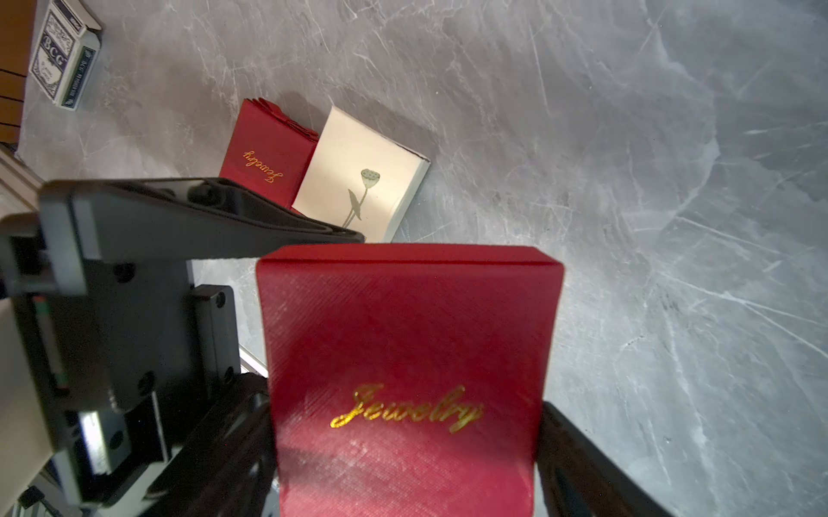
Prompt: If we only count the gripper's forward direction, how far is the cream booklet from the fingertips?
[A] 368 millimeters
[B] 172 millimeters
Response: [B] 172 millimeters

Prompt: What left-right shift would put the TCP in line with the cream booklet?
[A] right: 35 millimeters
[B] left: 35 millimeters
Response: [B] left: 35 millimeters

Prompt: How far laterally do the gripper fingers have to travel to be aligned with the red case at [418, 320]? A rough figure will do.
Response: right: 3 millimeters

Prompt: Tell me whether the hand should shift up or down, as the wrist camera sees it, to point at the red case at [418, 320].
[A] up
[B] down
Response: [A] up

